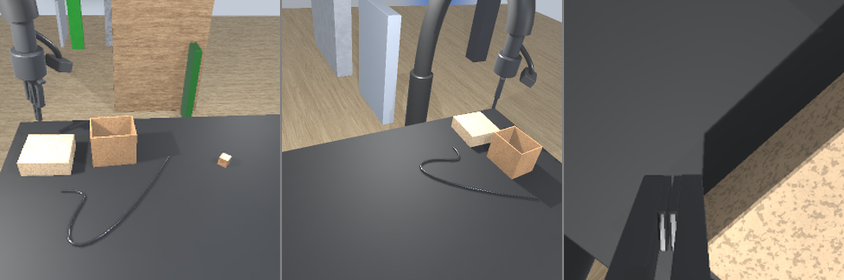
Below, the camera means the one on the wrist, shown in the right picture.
viewer distance to the spot at (x=748, y=275)	17 cm
camera range to the spot at (x=766, y=96)	18 cm
the spot at (x=828, y=41) range from camera	17 cm
the spot at (x=835, y=205) camera distance	15 cm
direct distance the spot at (x=748, y=275)–the spot at (x=766, y=96)	6 cm
the spot at (x=785, y=145) range from camera	17 cm
